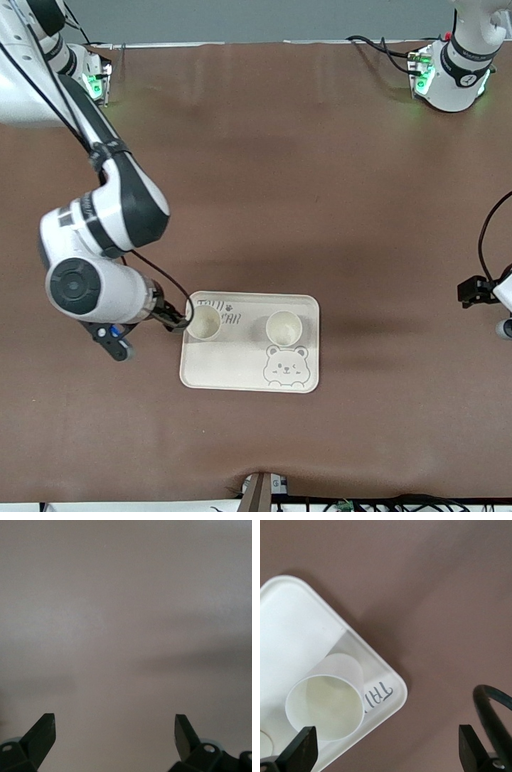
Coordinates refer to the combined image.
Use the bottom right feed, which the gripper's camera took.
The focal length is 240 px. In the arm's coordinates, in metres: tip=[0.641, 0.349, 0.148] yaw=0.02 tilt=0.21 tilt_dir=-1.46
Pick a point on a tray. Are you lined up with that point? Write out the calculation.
Tray: pixel (272, 627)
Going straight down, the gripper lands at: (391, 650)
Error right in the image ≈ -0.142 m
Error up in the image ≈ 0.035 m
Image right, in the arm's axes = (cos(yaw), sin(yaw)) = (cos(0.02), sin(0.02)) = (1.000, 0.020)
Image up, in the arm's axes = (-sin(yaw), cos(yaw)) = (-0.020, 1.000)
Move = error right · image right + error up · image up = -0.142 · (1.000, 0.020) + 0.035 · (-0.020, 1.000) = (-0.143, 0.032) m
Goal = tip + move = (0.641, 0.349) + (-0.143, 0.032) = (0.498, 0.381) m
Distance to move = √((-0.143)² + 0.032²) = 0.147 m
Lined up (within 0.02 m)? 0.147 ≥ 0.02, so no
